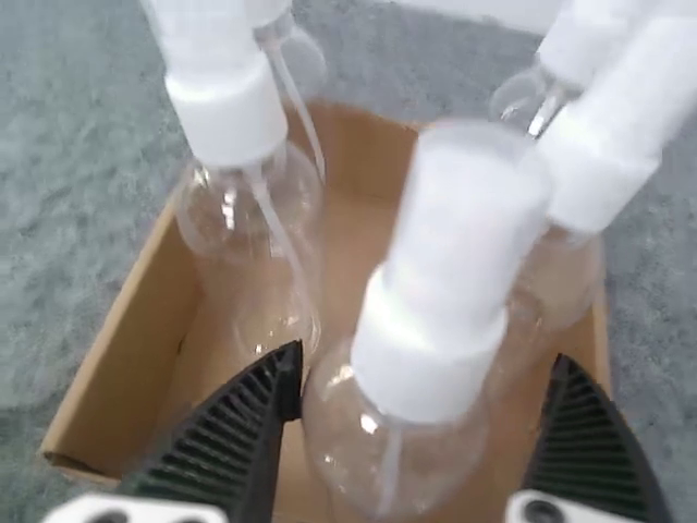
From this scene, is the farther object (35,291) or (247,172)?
(35,291)

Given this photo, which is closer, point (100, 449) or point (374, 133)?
point (100, 449)

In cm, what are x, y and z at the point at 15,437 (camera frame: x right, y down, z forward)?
(-15.1, 7.7, 21.6)

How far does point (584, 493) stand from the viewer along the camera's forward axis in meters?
0.075

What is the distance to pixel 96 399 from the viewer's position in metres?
0.172

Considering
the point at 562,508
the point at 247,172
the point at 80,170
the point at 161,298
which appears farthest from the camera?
the point at 80,170

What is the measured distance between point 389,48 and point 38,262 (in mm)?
300

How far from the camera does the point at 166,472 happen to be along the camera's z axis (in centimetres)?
8.9

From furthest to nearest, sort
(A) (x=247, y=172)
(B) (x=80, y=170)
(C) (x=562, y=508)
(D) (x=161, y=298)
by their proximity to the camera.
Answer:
(B) (x=80, y=170)
(D) (x=161, y=298)
(A) (x=247, y=172)
(C) (x=562, y=508)

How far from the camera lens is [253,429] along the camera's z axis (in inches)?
4.04

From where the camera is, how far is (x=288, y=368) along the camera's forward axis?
0.393 feet

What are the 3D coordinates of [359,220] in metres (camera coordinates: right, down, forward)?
(0.001, -0.025, 0.287)

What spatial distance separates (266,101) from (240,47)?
0.050ft

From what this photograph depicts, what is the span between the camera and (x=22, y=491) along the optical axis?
0.664 feet

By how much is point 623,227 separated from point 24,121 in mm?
391

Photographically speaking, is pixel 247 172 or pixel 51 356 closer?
pixel 247 172

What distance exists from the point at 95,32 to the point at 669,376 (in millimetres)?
452

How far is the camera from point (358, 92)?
37.6 centimetres

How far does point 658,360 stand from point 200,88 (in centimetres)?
25.3

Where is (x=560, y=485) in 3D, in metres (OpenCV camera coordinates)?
(0.031, 0.035, 0.076)

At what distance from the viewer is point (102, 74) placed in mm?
355

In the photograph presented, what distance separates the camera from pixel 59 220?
11.17 inches
